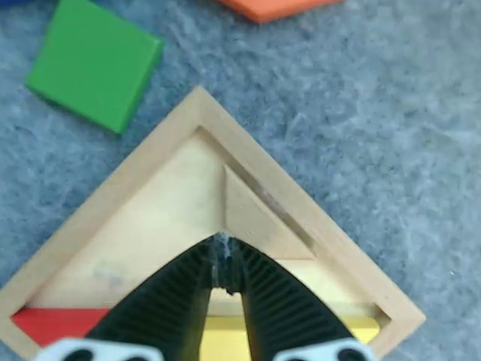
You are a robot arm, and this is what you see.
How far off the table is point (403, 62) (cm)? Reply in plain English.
Its height is 0.0 centimeters.
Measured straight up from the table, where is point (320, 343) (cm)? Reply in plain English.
Its height is 5.4 centimeters.
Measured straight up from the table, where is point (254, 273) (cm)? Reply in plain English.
Its height is 2.7 centimeters.
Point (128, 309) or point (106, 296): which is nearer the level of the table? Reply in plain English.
It's point (106, 296).
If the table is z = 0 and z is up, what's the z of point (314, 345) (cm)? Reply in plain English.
It's 5.5 centimeters up.
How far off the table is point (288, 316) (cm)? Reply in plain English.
It's 4.5 centimeters up.
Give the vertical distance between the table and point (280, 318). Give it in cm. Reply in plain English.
Its height is 4.6 centimeters.
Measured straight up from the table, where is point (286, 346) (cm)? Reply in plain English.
Its height is 5.4 centimeters.
